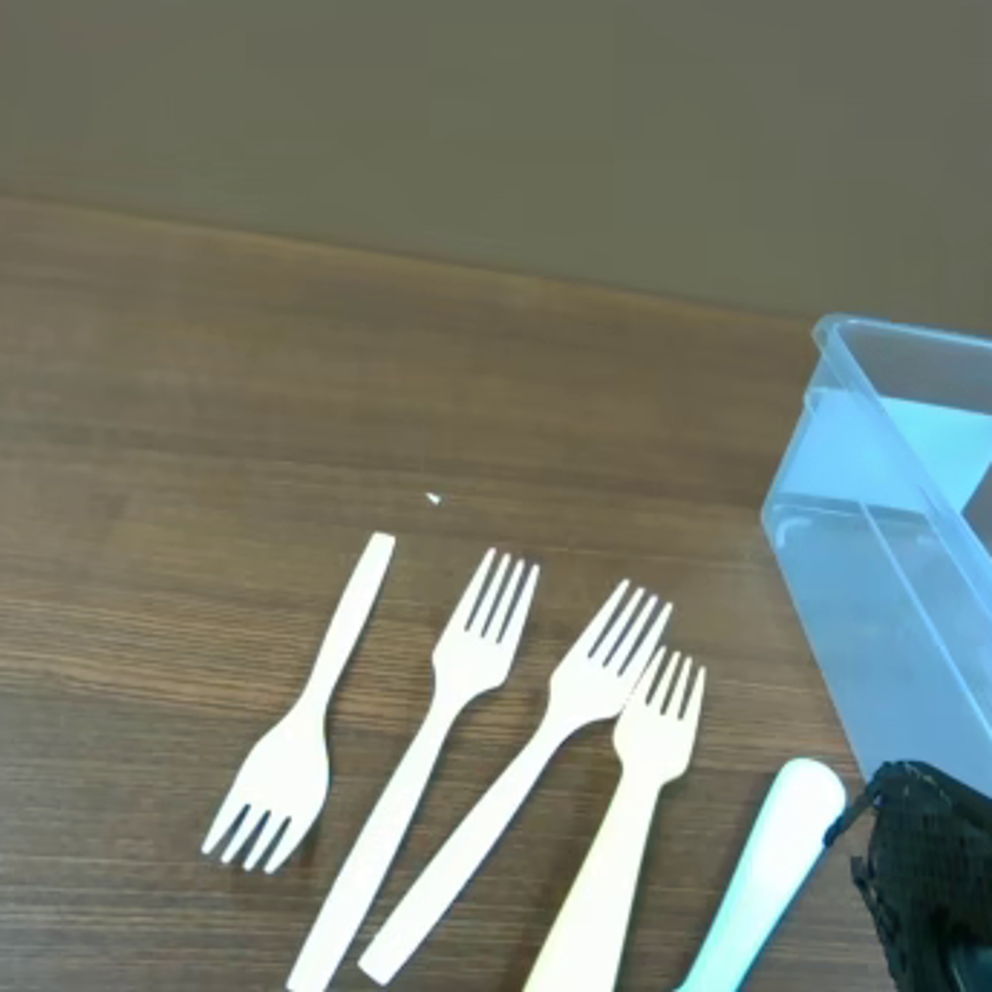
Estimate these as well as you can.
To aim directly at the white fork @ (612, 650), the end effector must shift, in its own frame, down.
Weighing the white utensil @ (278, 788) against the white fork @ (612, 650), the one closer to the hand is the white utensil.
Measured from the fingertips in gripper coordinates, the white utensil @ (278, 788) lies 4.4 cm left, 13.3 cm down and 13.7 cm forward.
